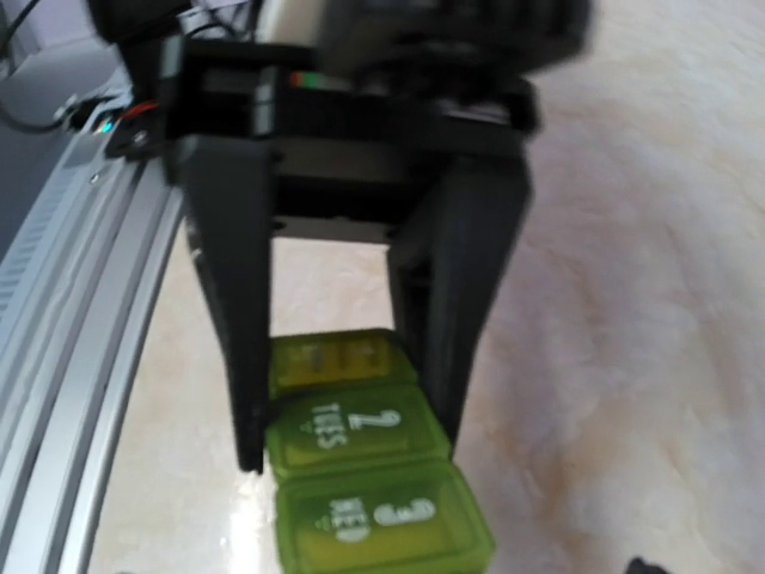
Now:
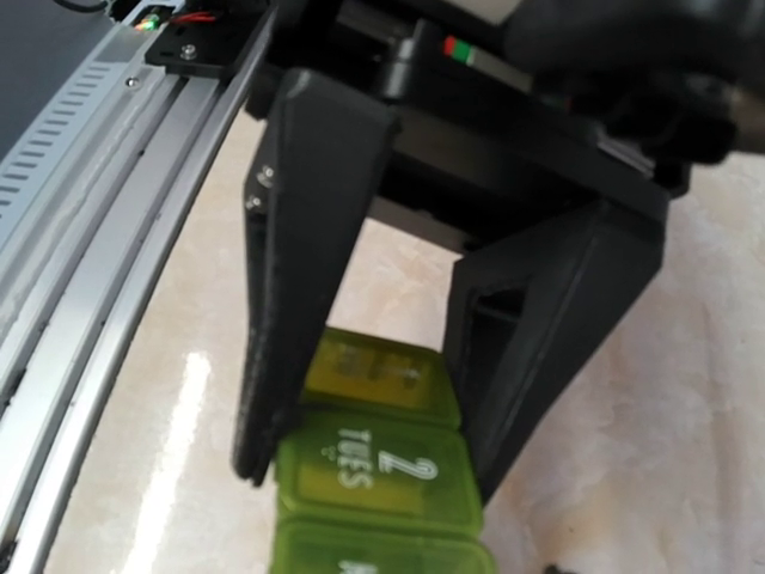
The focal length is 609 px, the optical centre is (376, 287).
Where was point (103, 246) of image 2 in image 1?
[94, 321]
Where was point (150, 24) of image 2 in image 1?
[106, 126]
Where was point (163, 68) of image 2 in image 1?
[122, 159]
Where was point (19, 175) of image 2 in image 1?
[11, 281]
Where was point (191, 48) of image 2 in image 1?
[143, 133]
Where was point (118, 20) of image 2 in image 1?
[78, 130]
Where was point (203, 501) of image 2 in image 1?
[214, 516]
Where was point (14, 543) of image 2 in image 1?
out of view
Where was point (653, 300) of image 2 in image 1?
[613, 234]
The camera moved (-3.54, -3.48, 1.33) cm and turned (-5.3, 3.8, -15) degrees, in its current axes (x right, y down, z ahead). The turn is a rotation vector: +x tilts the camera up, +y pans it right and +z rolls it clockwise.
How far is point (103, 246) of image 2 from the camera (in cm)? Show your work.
Same point in image 1: (94, 321)
Lens distortion: too large to triangulate
Depth ≈ 30.7 cm
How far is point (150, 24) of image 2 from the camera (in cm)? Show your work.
Same point in image 1: (106, 126)
Lens distortion: too large to triangulate
Depth ≈ 45.8 cm
